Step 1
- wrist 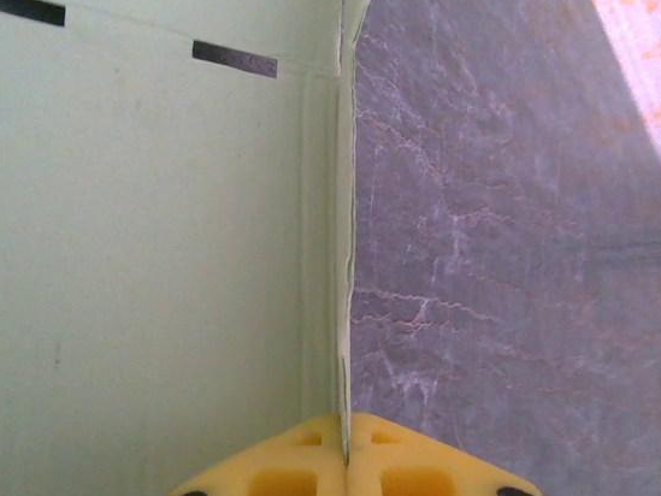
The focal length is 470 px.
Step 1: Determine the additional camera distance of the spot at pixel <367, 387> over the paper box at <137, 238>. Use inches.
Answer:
Approximately 1.9 inches
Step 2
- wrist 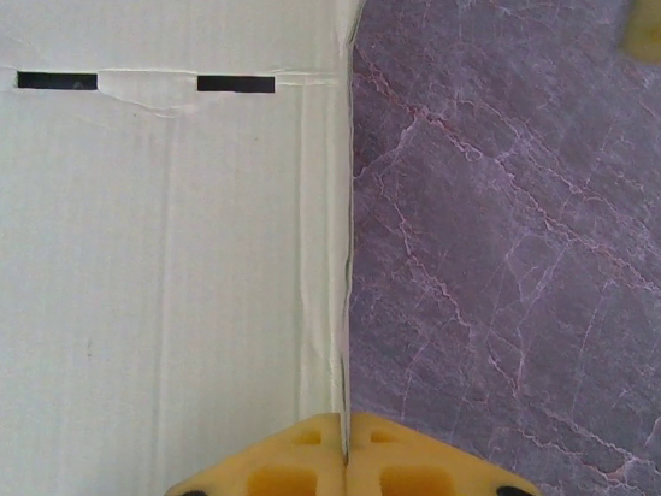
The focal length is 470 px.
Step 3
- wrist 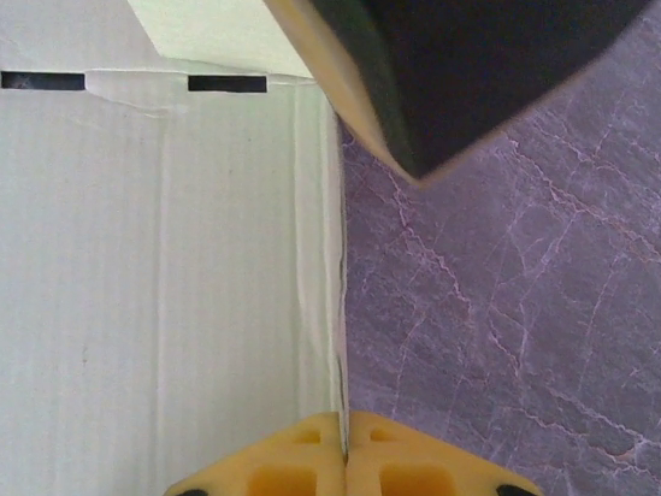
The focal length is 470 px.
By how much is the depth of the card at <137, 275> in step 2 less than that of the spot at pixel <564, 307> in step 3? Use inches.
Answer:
1.2 inches
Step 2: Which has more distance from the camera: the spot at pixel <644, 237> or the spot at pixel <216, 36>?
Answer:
The spot at pixel <644, 237>
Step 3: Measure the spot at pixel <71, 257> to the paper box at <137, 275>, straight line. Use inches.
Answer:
Approximately 0.7 inches
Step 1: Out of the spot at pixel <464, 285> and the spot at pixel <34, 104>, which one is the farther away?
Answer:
The spot at pixel <464, 285>
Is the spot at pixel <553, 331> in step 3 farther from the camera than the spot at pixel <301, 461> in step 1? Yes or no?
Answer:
Yes
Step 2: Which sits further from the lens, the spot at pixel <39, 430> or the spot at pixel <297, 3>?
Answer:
The spot at pixel <297, 3>
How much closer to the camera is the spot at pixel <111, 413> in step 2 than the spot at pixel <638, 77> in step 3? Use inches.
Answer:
2.4 inches
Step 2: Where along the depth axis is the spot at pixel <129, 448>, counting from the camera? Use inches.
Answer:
Approximately 4.5 inches
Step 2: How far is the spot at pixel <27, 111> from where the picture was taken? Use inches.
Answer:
Approximately 4.9 inches
